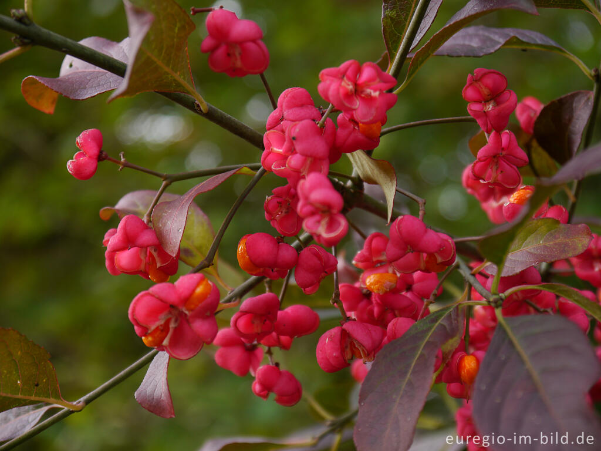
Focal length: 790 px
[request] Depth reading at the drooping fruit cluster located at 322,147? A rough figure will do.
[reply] 12 centimetres
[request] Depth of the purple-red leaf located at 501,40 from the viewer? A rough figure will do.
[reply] 16 centimetres
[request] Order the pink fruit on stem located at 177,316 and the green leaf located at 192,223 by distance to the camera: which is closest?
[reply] the pink fruit on stem
